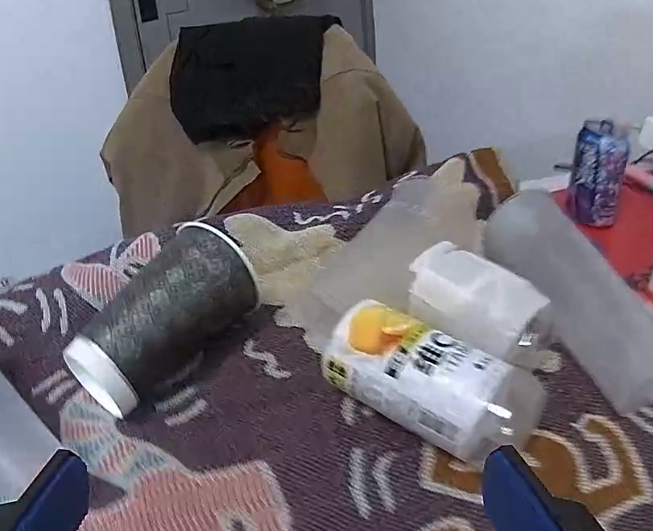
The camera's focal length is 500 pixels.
how far away is the surface at (574,270) from the surface at (392,483)
Reply in plain English.
Looks like 8.1 in.
Measure the surface at (77,245) to the surface at (503,44), straight line. Reply in plain English.
~60.8 in
I'd like the distance from the camera to the surface at (30,329). Reply in plain English.
Maybe 13.9 in.
Give the depth of the surface at (392,483) relative to the camera. Reply in plain English.
Looks like 10.5 in.
